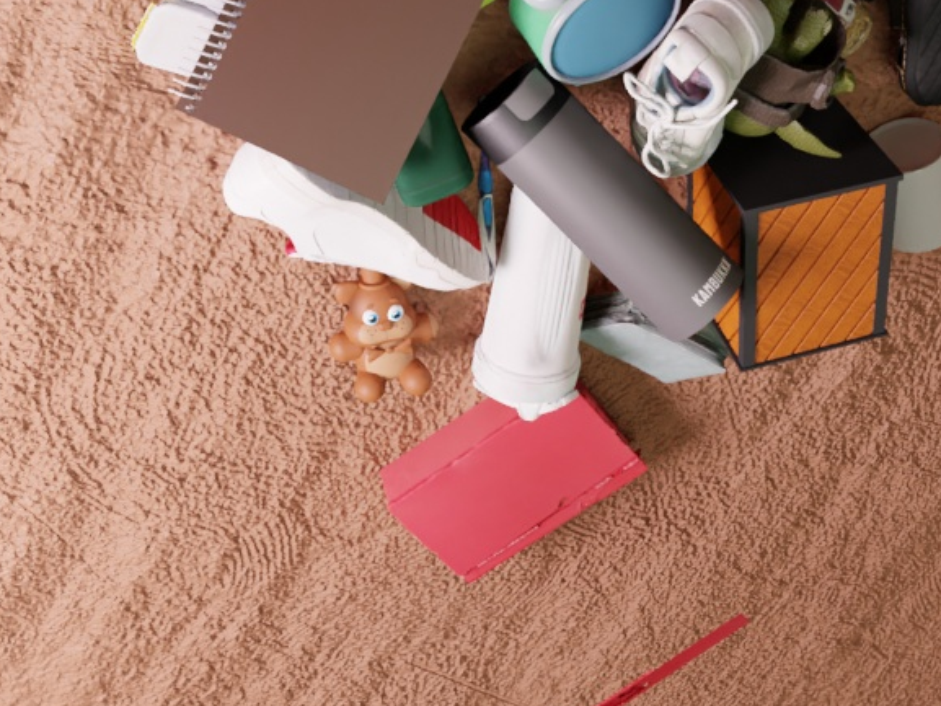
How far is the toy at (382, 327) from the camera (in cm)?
127.1
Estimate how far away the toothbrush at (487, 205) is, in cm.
125.6
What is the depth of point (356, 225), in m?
1.154
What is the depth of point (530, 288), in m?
1.238
